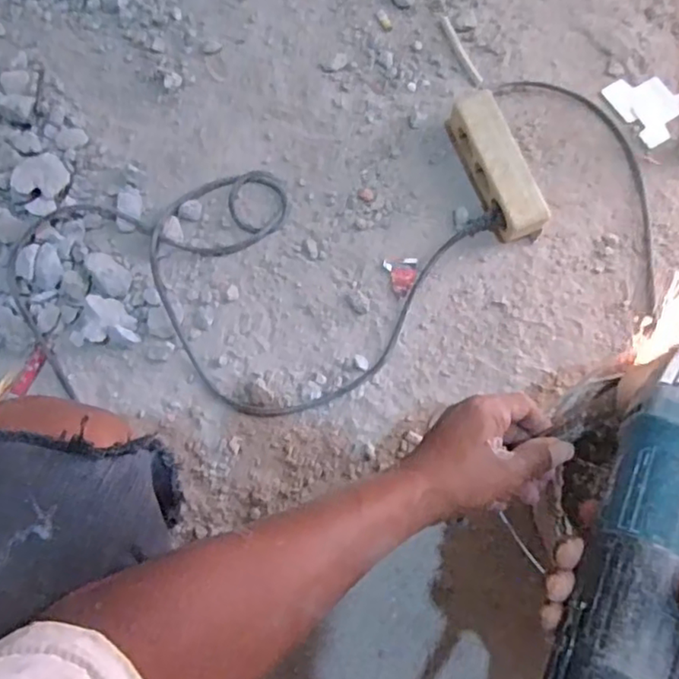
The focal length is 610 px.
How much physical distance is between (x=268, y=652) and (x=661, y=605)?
0.197 meters

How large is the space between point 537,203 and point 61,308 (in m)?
0.504

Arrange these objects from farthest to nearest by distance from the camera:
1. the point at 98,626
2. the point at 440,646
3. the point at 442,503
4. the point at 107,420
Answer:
the point at 440,646
the point at 442,503
the point at 107,420
the point at 98,626

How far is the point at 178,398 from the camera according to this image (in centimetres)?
61.6

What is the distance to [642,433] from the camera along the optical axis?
375mm

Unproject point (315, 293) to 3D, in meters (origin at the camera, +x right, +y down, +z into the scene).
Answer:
(-0.027, -0.050, 0.650)

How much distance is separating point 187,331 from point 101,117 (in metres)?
0.282

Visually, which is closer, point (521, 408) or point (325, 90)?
point (521, 408)

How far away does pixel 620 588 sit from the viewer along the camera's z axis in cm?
33.1

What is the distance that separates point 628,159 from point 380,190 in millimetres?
297

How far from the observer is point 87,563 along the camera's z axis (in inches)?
11.20

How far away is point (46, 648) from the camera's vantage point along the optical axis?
0.231 metres

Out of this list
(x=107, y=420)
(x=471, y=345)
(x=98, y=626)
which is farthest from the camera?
(x=471, y=345)

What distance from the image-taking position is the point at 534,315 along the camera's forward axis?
662 millimetres

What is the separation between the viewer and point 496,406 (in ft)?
1.429

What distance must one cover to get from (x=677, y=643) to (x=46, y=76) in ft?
2.546

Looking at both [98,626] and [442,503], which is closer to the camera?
[98,626]

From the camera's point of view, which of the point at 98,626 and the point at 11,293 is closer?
the point at 98,626

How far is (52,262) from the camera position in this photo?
60.4 centimetres

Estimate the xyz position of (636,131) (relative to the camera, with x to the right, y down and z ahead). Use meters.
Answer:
(0.350, -0.247, 0.719)

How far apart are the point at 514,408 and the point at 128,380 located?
15.01 inches

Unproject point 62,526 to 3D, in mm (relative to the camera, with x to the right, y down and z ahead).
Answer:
(-127, 85, 276)

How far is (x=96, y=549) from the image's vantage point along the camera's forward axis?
0.945ft
